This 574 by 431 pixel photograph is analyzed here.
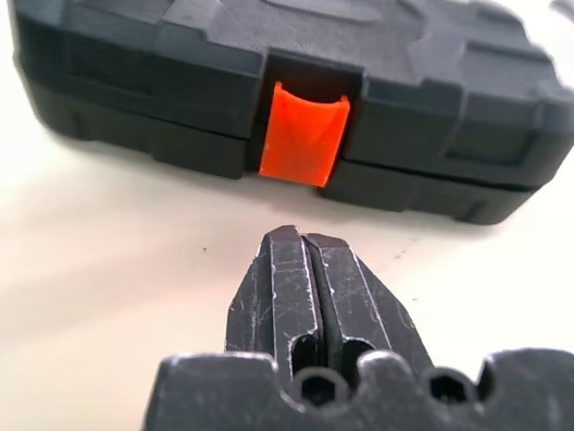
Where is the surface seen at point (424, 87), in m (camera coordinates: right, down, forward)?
(0.048, -0.045, 0.153)

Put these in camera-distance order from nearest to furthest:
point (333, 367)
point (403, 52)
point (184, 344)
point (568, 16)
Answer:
1. point (333, 367)
2. point (184, 344)
3. point (403, 52)
4. point (568, 16)

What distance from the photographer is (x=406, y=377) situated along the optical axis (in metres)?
0.048

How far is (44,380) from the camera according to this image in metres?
0.118

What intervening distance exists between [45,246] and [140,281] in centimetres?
3.7

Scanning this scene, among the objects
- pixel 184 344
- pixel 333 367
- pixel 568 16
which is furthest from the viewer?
pixel 568 16

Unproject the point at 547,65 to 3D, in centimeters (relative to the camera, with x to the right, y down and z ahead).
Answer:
(10.8, -6.2, 18.3)

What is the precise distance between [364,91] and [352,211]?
57 mm

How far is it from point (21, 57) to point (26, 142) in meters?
0.038

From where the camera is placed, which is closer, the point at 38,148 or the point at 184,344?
the point at 184,344

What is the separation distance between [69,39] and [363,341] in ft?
0.480

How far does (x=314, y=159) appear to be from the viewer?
0.161 m

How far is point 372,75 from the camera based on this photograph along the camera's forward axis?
0.149 meters

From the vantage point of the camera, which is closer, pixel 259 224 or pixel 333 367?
pixel 333 367

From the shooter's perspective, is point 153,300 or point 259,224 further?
point 259,224

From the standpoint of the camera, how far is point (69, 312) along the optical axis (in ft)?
0.436

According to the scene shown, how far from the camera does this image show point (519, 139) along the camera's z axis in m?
0.161

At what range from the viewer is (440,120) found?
154 mm

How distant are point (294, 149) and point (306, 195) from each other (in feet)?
0.114

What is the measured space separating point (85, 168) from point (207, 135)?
2.20 inches

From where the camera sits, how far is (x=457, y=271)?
0.176 m

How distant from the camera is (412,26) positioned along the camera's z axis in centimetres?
18.9

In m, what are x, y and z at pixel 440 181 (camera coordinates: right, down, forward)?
(0.061, -0.014, 0.172)
